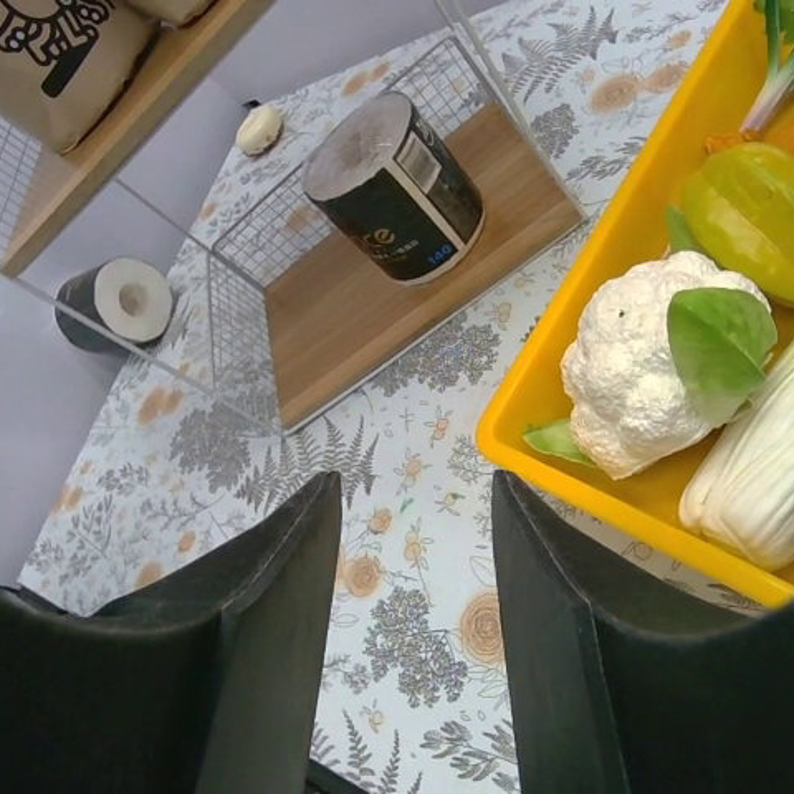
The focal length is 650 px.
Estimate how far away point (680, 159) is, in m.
0.384
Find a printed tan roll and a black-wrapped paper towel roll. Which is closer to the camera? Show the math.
Printed tan roll: pixel (47, 62), depth ≈ 35.0 cm
Black-wrapped paper towel roll: pixel (384, 177), depth ≈ 43.7 cm
Comparison: 35.0 < 43.7
Closer to the camera: printed tan roll
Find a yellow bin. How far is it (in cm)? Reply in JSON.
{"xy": [723, 81], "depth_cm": 38.8}
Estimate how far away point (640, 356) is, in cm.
29.2
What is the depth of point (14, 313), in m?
0.754
